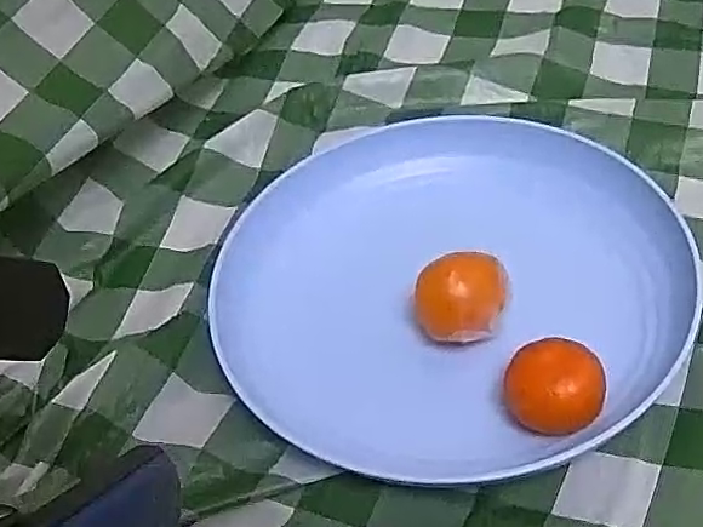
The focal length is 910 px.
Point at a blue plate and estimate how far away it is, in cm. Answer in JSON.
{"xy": [310, 324], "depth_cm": 37.3}
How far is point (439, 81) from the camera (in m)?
0.485
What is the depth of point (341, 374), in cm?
35.7
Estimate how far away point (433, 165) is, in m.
0.434
